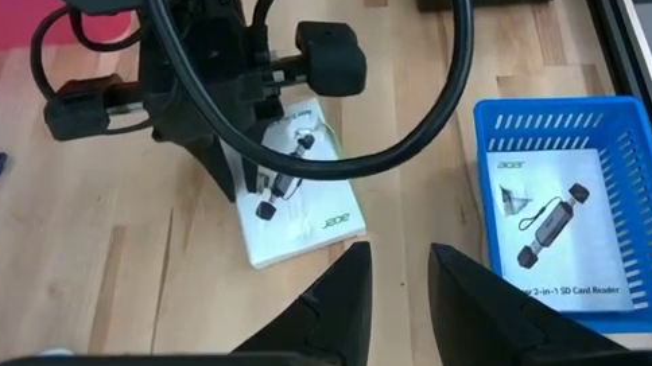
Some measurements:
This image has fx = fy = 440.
Could you estimate how far the spot at (637, 65) is from the camera? Give it in cm. Answer in JSON. Answer: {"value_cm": 34.1}
What is the distance between the camera and the spot at (186, 162)? Give it in cm. Answer in JSON. Answer: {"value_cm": 36.2}
Is the spot at (147, 133) nearer to the point the photo was taken from than the spot at (539, 298)? Answer in JSON. Answer: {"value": false}
Any idea how far the spot at (539, 298) is from the spot at (499, 120)? Give it in cm. Answer in JSON. Answer: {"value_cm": 12.2}
Length of the straight line joining the spot at (570, 128) and the spot at (637, 65)? Give it in cm. Answer in JSON. Answer: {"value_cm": 10.8}
is the spot at (570, 128) closer than 20 cm to the camera
Answer in JSON. Answer: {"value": false}
Work out how far the spot at (627, 256) is from the camera's viewpoint. Give it in cm. Answer in JSON. Answer: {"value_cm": 27.2}
What depth does the camera see the spot at (499, 120) at? Give it in cm. Answer in JSON. Answer: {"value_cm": 29.6}
